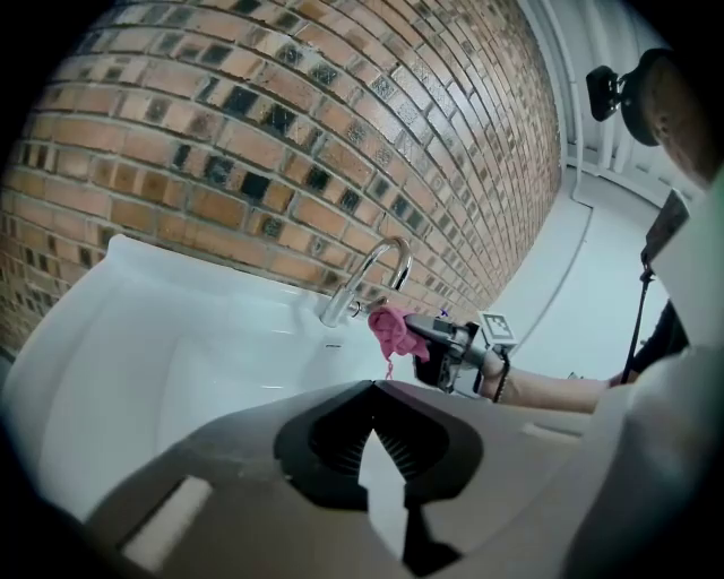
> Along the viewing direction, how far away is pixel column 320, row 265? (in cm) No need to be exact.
Roughly 40cm from the viewpoint.
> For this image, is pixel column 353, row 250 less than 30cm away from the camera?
no
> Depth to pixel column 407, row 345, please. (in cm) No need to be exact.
Its depth is about 26cm.
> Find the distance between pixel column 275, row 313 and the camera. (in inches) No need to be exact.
Approximately 13in.
